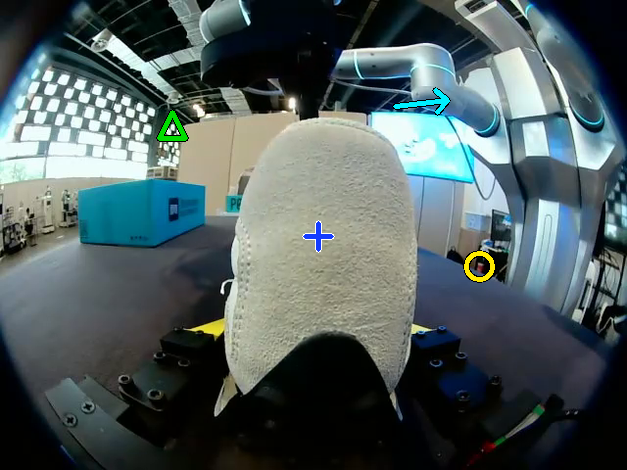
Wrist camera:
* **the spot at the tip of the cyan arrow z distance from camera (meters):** 0.323
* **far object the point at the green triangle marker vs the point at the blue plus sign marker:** point at the green triangle marker
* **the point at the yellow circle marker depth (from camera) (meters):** 1.830
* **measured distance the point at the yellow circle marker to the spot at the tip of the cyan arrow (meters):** 2.327
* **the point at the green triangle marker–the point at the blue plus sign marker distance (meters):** 7.840
